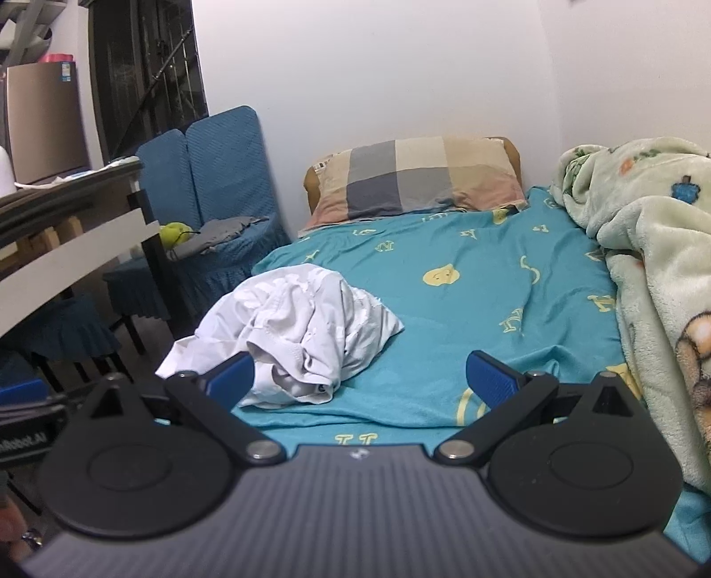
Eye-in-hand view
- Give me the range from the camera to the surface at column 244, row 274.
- 1136 millimeters
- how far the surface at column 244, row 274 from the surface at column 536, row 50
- 1527 millimeters
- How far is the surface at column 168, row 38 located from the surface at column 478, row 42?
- 1638 millimeters
